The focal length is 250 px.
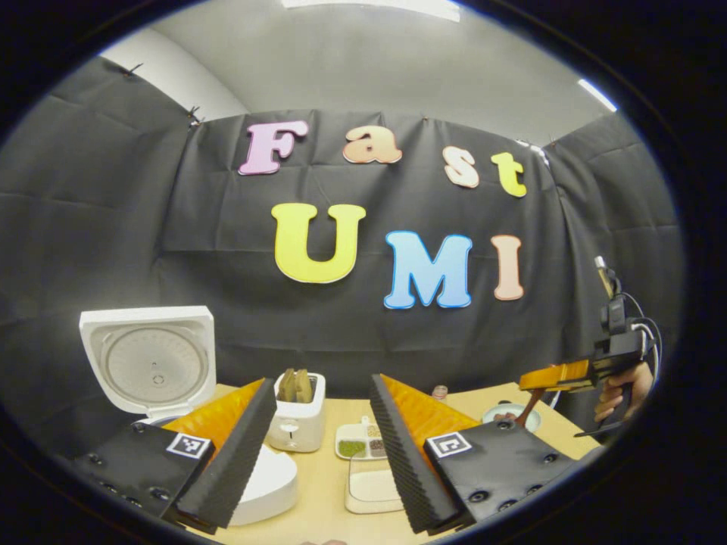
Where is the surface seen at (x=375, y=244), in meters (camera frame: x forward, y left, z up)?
(0.929, -0.050, 0.121)

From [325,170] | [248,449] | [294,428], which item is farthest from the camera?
[325,170]

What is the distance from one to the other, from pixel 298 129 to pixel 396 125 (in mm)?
474

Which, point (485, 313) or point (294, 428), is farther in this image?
point (485, 313)

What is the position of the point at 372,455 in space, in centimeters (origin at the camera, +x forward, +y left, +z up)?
(46.2, -5.6, -53.9)

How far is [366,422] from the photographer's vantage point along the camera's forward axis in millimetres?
632

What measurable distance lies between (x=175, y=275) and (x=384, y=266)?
34.75 inches

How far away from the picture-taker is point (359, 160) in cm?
95.5

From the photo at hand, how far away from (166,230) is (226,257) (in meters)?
0.36

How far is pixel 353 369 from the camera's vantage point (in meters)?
0.90

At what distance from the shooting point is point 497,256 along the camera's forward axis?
988 mm

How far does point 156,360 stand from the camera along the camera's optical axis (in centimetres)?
29.3

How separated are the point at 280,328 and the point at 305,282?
225 millimetres

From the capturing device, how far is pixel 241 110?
1908 mm

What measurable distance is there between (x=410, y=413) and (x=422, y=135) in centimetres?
125.2

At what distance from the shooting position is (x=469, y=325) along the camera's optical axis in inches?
37.34

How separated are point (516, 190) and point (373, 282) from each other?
37.84 inches

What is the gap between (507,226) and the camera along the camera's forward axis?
100.9cm

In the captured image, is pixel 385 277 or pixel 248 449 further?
pixel 385 277

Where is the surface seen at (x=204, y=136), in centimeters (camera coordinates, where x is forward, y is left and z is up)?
(85.5, 76.8, 81.7)

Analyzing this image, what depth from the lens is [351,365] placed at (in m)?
0.90

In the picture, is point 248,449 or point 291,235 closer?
point 248,449

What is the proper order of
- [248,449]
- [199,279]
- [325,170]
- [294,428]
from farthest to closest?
[325,170] > [199,279] > [294,428] > [248,449]
